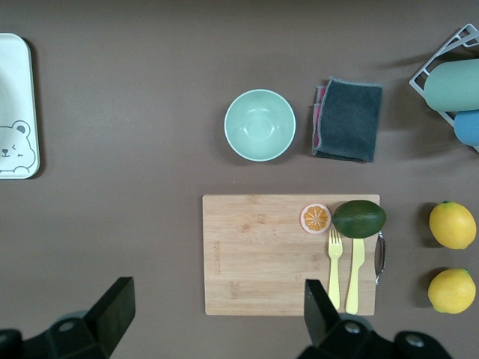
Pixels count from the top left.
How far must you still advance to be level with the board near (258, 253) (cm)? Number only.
37.3
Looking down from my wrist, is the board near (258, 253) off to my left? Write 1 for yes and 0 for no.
0
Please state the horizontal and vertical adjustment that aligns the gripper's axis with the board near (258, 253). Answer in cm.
4.7 right and 12.3 down
